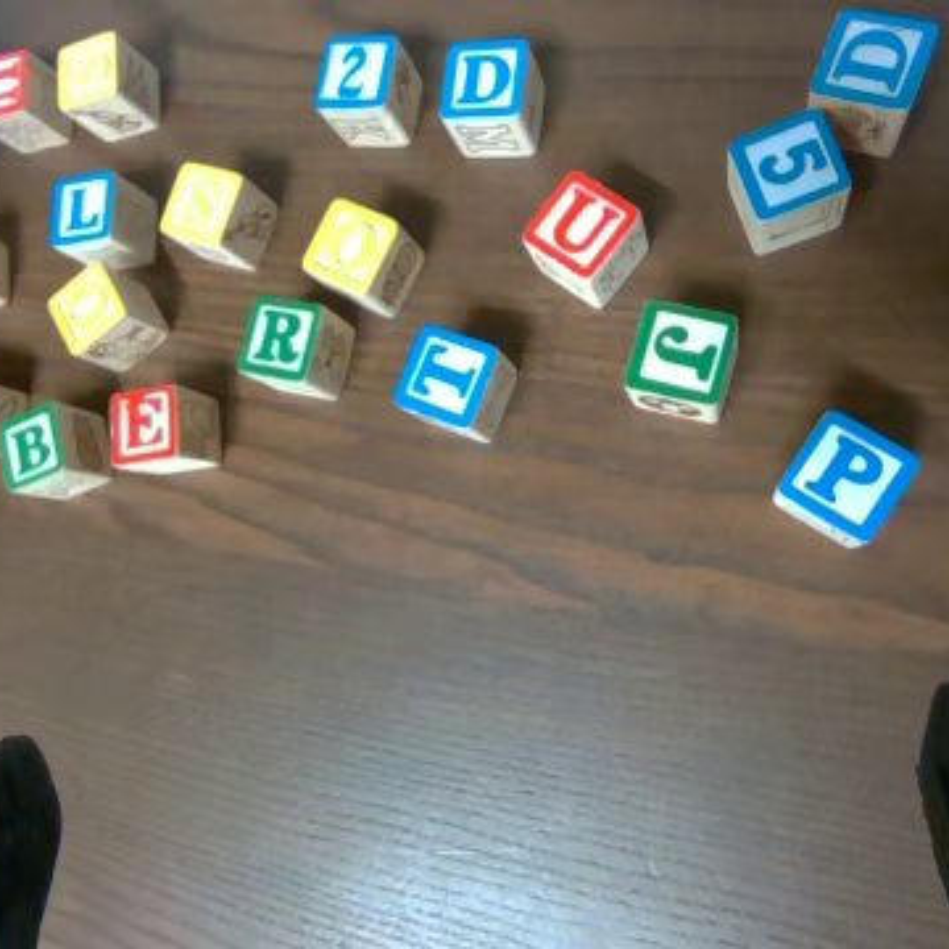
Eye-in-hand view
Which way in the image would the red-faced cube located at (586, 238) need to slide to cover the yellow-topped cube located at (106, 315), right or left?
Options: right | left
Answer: left
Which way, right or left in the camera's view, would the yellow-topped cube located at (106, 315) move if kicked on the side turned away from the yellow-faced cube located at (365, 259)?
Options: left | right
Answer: right
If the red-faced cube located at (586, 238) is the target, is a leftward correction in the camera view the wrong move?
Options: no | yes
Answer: yes
